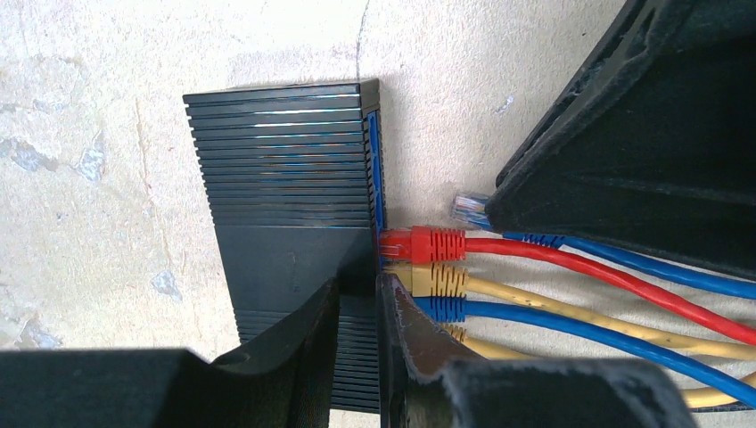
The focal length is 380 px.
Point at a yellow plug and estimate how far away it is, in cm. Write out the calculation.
Position in the image: (434, 280)
Edges: (425, 296), (426, 264)
Size in pixels = √((426 − 425)² + (296 − 264)²) = 32 px
True size ≈ 1.3 cm
Distance = focal length × true size ÷ size in pixels = 380 × 1.3 ÷ 32 = 15.4 cm
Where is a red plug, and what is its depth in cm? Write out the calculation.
Position in the image: (423, 244)
Edges: (422, 226), (422, 263)
Size in pixels = 263 − 226 = 37 px
True size ≈ 1.4 cm
Distance = focal length × true size ÷ size in pixels = 380 × 1.4 ÷ 37 = 14.4 cm
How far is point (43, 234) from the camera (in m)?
0.207
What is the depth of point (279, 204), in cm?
14.1
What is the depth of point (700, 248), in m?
0.095
